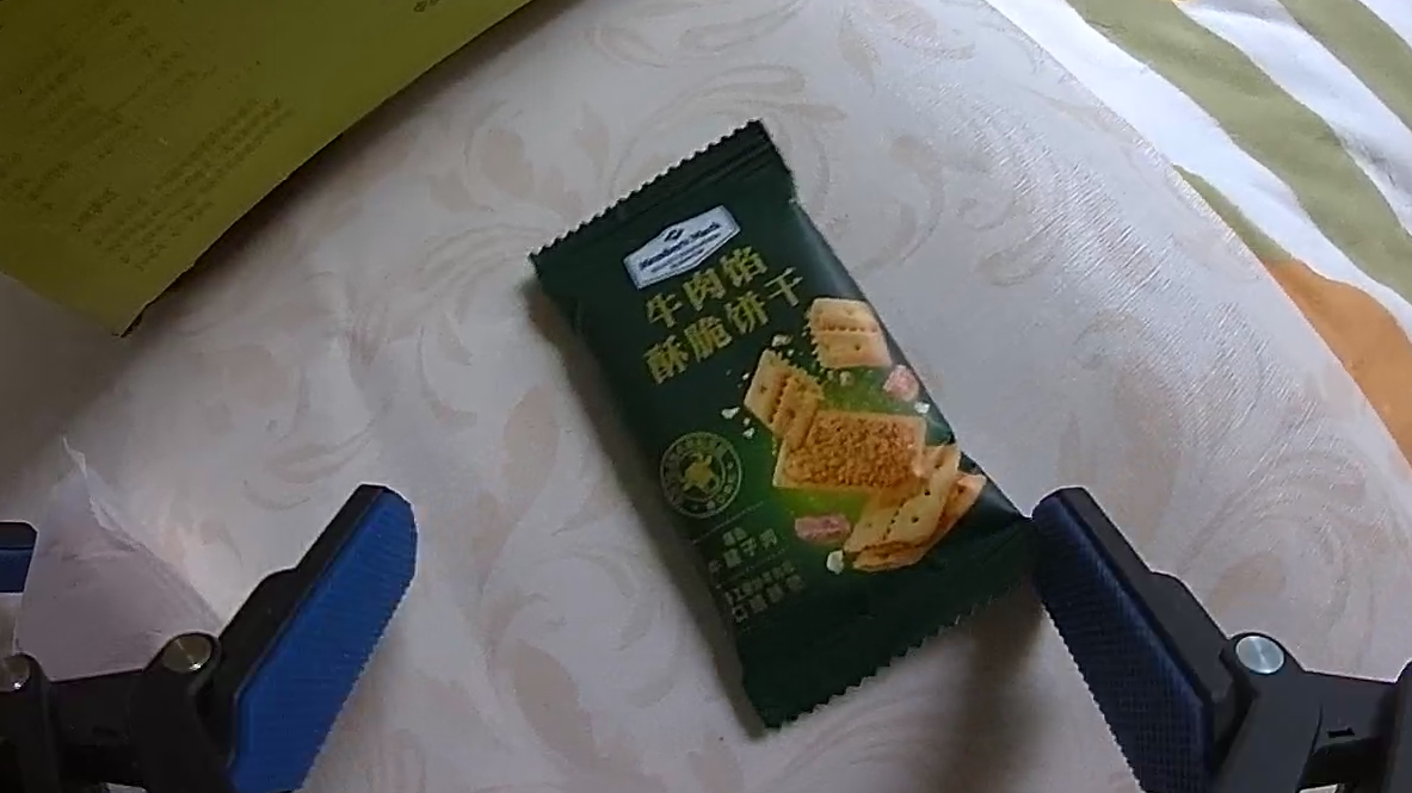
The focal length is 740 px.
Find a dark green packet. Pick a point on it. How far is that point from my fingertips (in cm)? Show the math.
Where the fingertips would meet: pixel (722, 490), depth ≈ 12.9 cm
Dark green packet: pixel (818, 483), depth ≈ 10.9 cm
Forward = object depth − fingertip depth = 10.9 − 12.9 = -2.0 cm
Right of the fingertips ≈ 1.5 cm
Down from the fingertips ≈ -0.6 cm
Distance = √(forward² + right² + down²) = √((-2.0)² + 1.5² + (-0.6)²) = 2.6 cm
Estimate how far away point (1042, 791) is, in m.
0.089
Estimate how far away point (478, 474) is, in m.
0.130
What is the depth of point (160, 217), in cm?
14.0
